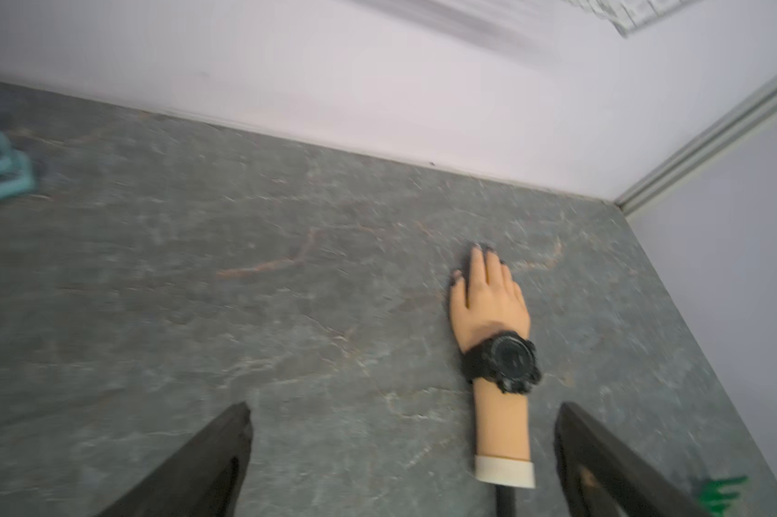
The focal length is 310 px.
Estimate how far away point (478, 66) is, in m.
0.408
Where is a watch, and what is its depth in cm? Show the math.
Location: (507, 360)
Edge pixels: (495, 383), (515, 332)
Span in pixels = √((515 − 495)² + (383 − 332)²) = 55 px
Actual span ≈ 5.0 cm
Distance = focal length × actual span ÷ span in pixels = 310 × 5.0 ÷ 55 = 28.2 cm
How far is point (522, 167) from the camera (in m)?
0.549
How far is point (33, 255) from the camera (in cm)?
25.4
